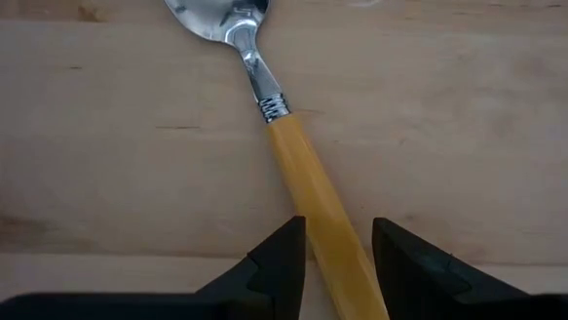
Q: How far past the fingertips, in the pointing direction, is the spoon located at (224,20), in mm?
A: 37
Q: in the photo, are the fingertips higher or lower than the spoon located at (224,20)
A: lower
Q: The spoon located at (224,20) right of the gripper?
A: no
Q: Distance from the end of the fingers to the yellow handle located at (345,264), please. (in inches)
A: 0.5
